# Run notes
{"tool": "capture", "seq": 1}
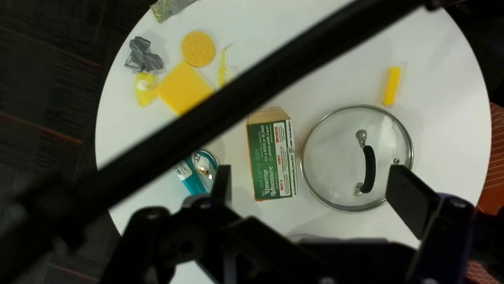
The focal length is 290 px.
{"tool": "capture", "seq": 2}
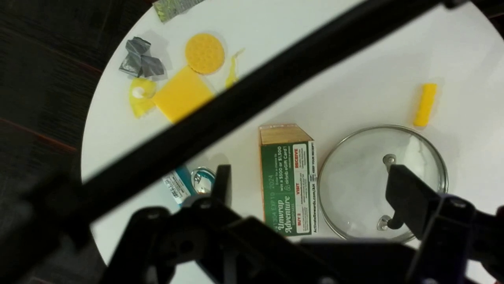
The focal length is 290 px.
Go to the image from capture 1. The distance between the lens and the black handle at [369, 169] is 14.9 inches.
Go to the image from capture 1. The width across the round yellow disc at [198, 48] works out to 1.9 inches.
